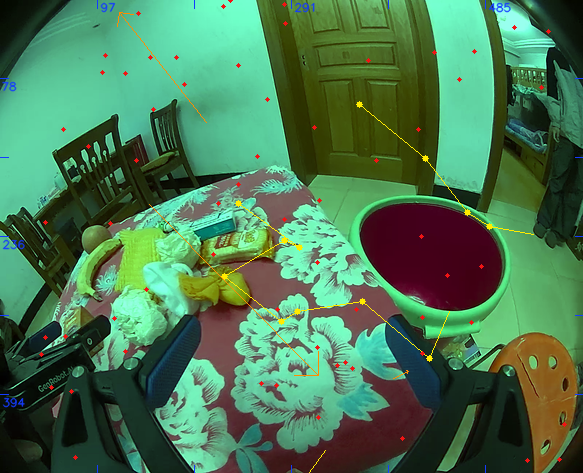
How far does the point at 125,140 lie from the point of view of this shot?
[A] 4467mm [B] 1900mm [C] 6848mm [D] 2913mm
B
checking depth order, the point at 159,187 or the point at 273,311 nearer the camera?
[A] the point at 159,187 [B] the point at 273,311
B
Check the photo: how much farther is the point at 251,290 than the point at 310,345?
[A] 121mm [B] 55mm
B
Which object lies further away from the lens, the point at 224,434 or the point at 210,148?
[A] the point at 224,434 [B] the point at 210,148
B
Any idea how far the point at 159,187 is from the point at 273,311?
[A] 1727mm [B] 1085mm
A
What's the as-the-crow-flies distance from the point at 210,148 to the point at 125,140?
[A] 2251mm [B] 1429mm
B
